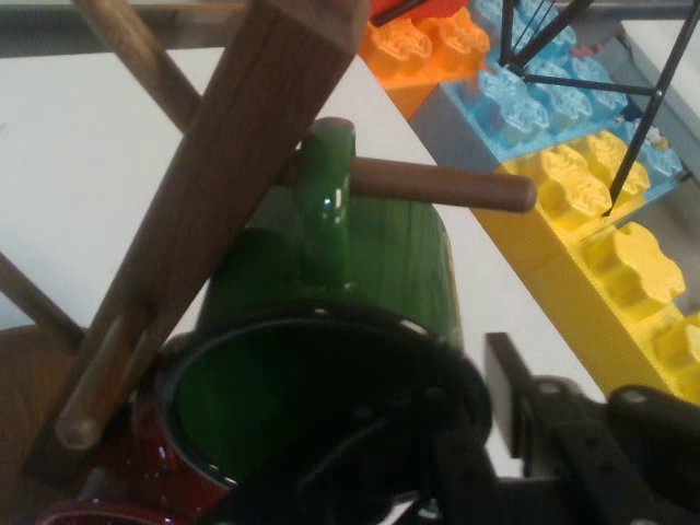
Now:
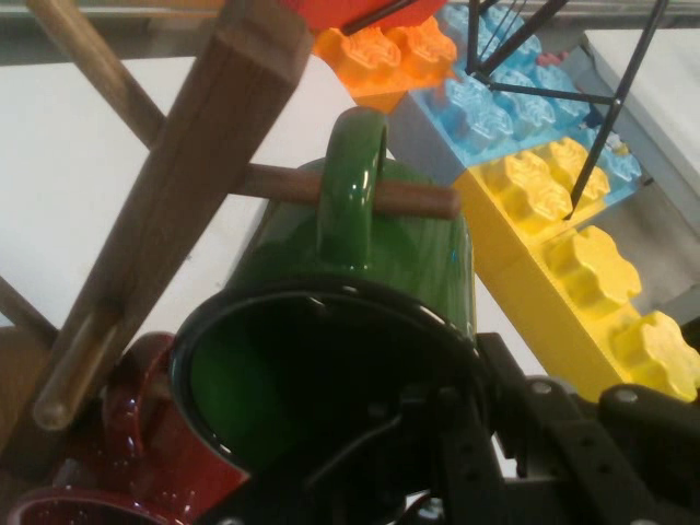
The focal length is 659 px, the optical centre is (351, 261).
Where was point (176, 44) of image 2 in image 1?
[204, 36]
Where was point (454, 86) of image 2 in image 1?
[487, 78]
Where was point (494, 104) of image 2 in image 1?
[529, 96]
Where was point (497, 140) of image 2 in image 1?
[532, 134]
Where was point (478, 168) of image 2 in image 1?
[513, 163]
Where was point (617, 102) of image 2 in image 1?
[659, 94]
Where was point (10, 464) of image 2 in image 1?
[36, 471]
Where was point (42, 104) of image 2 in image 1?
[69, 97]
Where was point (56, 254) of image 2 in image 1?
[84, 251]
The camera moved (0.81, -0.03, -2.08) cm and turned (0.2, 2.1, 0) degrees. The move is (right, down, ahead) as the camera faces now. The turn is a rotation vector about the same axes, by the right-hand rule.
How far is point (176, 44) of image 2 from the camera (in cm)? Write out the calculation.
Match in image 1: (204, 36)
Lens distortion: small
With the camera's turn undone = (204, 36) rotated by (-0.2, -2.1, 0) degrees = (179, 37)
Parallax in y = 37 − 44 = -7 px, too small to triangulate
Estimated depth ≈ 91.2 cm
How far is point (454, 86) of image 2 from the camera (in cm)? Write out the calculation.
Match in image 1: (487, 78)
Lens distortion: small
With the camera's turn undone = (487, 78) rotated by (-0.2, -2.1, 0) degrees = (462, 82)
Parallax in x = 462 − 454 = 8 px, too small to triangulate
Estimated depth ≈ 99.0 cm
